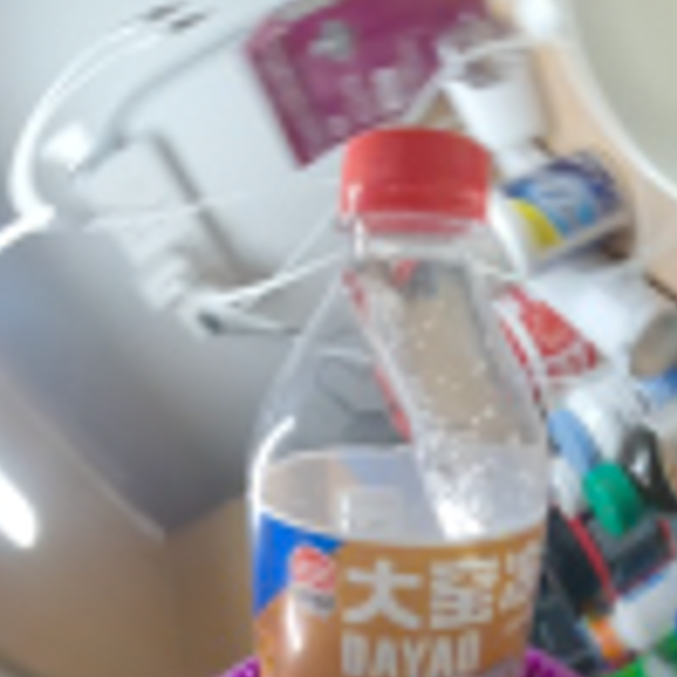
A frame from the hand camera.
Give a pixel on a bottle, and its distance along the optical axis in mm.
[400, 536], 81 millimeters

